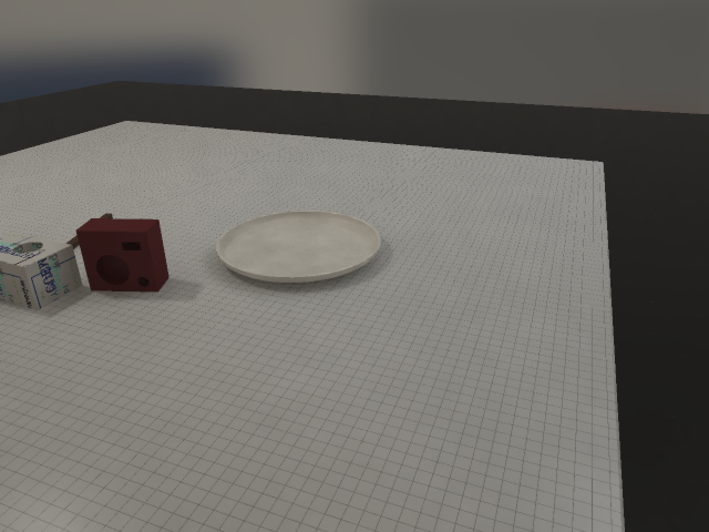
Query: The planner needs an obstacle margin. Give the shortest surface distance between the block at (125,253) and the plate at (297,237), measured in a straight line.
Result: Around 52 millimetres.
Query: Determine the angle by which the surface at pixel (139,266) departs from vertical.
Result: Around 0 deg.
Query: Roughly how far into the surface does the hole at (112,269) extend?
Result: Around 13 millimetres.
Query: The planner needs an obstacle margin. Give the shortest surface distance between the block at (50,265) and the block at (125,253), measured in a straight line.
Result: Around 14 millimetres.
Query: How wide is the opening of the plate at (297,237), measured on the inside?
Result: Around 175 millimetres.
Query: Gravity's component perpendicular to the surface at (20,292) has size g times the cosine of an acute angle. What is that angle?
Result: Around 90 deg.
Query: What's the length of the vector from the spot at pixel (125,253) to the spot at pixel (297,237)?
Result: Around 195 millimetres.
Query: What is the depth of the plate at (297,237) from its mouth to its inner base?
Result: Around 11 millimetres.
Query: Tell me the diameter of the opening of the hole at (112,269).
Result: Around 32 millimetres.
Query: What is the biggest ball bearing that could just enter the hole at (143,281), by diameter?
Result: Around 11 millimetres.
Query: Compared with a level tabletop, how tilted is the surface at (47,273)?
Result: Around 90 deg.
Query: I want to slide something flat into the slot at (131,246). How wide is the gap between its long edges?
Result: Around 9 millimetres.
